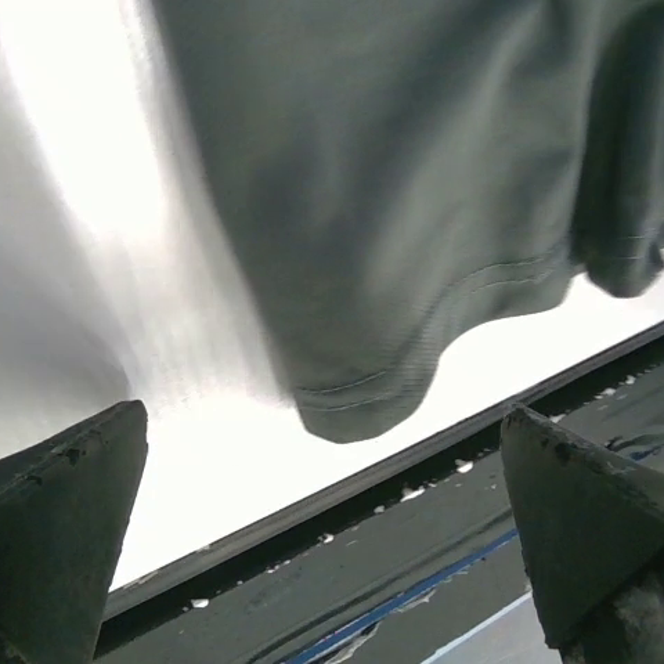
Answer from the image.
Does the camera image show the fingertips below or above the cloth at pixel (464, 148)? The fingertips appear below the cloth at pixel (464, 148) in the camera image.
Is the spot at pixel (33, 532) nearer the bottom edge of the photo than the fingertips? Yes.
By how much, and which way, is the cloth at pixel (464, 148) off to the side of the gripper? 4.1 centimeters to the right, approximately.
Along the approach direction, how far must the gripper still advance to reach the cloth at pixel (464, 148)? Around 6.9 centimeters to go.
